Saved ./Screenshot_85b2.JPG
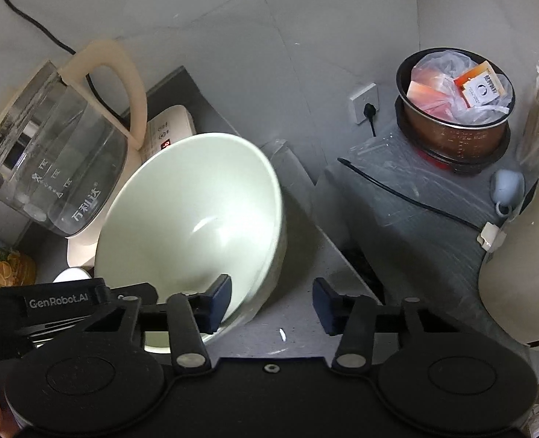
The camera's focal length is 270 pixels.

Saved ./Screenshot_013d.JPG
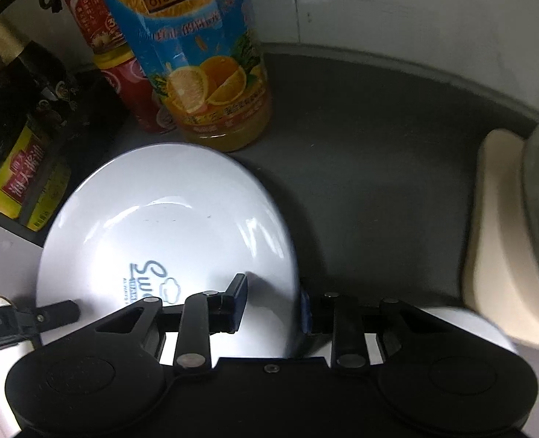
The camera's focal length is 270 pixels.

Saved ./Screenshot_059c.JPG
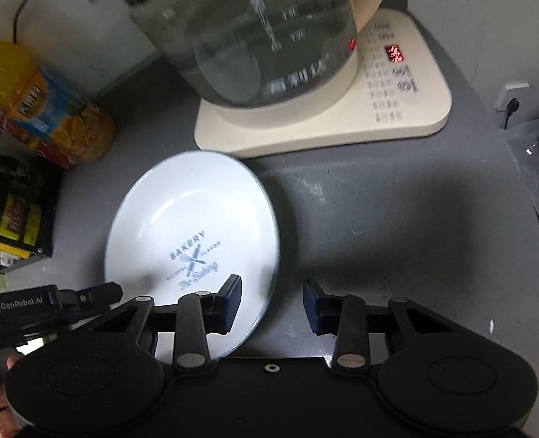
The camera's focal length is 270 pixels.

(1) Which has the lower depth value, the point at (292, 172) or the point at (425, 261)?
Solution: The point at (425, 261).
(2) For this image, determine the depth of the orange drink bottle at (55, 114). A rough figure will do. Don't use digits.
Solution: Twenty-four centimetres.
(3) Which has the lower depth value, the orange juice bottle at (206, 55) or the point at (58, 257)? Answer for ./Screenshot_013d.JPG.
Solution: The orange juice bottle at (206, 55).
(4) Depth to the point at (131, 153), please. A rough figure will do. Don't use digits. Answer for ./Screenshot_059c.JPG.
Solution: Thirty centimetres.
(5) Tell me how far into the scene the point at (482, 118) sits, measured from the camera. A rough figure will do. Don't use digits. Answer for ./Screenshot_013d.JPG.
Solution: Seventeen centimetres.
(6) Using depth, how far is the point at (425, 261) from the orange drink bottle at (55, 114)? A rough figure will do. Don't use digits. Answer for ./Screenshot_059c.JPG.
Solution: Forty-two centimetres.
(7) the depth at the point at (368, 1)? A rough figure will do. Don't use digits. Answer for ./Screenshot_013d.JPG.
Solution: Thirteen centimetres.
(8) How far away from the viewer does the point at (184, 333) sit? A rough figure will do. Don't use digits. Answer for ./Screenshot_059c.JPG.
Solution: Seven centimetres.
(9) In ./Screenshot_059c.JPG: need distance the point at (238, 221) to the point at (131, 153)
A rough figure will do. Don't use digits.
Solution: Twenty centimetres.
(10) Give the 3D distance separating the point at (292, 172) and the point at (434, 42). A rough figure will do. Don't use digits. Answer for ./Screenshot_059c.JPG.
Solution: Twenty-two centimetres.
